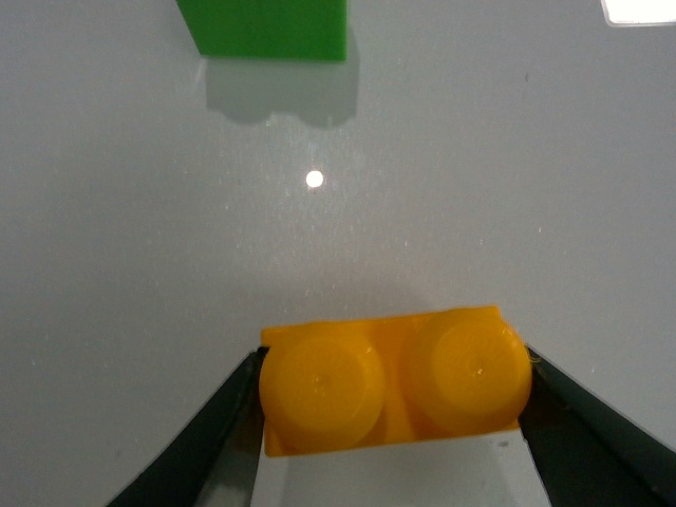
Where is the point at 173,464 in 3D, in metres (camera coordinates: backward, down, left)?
(-0.065, 0.032, 0.026)

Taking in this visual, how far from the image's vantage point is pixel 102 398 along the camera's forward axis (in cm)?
14.2

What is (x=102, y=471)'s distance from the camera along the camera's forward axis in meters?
0.14

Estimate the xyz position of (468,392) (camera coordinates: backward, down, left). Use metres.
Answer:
(-0.084, 0.026, -0.026)

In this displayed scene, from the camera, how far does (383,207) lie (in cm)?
16.0

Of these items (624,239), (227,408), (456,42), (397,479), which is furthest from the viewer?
(456,42)

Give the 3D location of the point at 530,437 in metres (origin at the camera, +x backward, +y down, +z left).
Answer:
(-0.089, 0.038, -0.041)

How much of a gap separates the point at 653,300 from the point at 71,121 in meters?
0.24

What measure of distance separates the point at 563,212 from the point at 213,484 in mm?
151

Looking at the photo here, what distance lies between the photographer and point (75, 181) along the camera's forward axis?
165 mm

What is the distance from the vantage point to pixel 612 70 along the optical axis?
179 millimetres

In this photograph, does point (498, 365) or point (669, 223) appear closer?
point (498, 365)

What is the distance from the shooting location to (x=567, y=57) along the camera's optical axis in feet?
0.59

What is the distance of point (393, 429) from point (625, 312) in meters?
0.11

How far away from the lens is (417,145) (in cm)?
16.8

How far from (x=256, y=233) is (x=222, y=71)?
0.08 metres

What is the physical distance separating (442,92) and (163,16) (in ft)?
0.42

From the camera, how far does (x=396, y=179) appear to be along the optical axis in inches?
6.46

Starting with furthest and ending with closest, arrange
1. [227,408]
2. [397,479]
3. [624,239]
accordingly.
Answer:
1. [624,239]
2. [397,479]
3. [227,408]

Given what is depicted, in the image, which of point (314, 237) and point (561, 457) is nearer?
point (561, 457)

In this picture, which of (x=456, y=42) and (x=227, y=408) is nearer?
(x=227, y=408)

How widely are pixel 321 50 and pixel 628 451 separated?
0.543ft

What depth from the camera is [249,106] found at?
0.572ft
